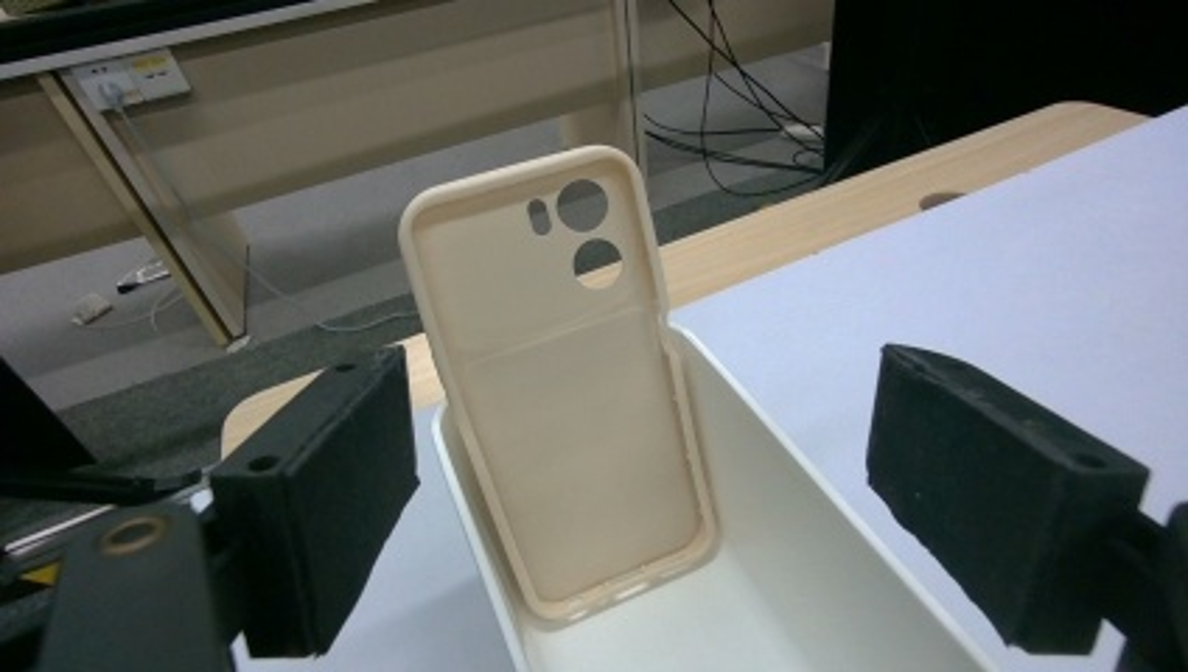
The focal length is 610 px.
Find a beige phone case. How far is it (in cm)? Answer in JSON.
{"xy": [556, 357], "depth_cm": 21.7}
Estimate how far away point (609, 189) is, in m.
0.207
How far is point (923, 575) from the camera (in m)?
0.237
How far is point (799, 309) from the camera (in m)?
0.369
